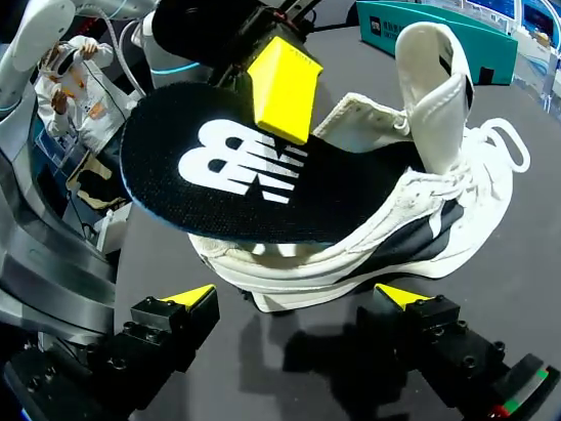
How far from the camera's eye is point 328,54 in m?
0.455

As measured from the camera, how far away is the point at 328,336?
0.151 meters

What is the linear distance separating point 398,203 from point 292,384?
161 millimetres

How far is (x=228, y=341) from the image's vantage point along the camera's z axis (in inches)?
6.71

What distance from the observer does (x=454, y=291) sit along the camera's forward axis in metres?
0.132

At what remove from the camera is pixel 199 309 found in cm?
8.4

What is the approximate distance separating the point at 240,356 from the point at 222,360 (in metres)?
0.019

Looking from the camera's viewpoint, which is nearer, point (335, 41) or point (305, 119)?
point (305, 119)

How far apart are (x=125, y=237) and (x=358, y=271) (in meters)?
0.355

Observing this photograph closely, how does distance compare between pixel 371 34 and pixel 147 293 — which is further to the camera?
pixel 371 34

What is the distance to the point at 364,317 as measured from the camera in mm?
151

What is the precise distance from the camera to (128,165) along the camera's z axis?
0.149 ft

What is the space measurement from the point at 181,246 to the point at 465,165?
11.21 inches

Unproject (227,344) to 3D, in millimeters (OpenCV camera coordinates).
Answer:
(-50, 123, 169)

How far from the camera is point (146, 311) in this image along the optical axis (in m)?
0.063

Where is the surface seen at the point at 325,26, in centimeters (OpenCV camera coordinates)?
(40.3, -181.6, 152.7)
